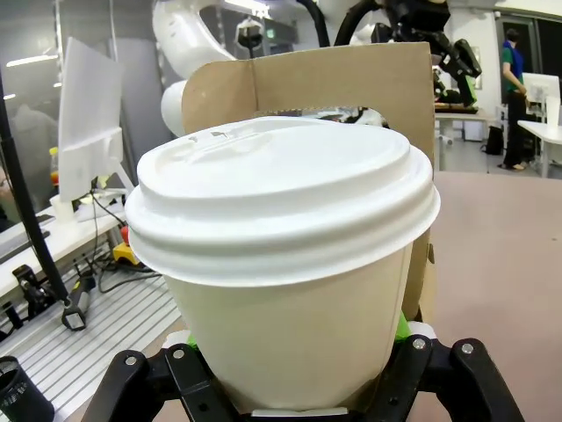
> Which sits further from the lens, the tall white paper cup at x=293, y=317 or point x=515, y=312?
point x=515, y=312
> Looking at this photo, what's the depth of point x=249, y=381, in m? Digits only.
0.082
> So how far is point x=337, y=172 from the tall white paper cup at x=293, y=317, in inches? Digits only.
1.2
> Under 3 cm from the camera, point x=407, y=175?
No
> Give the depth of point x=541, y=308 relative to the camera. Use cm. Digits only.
23.5
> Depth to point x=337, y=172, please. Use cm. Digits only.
6.1
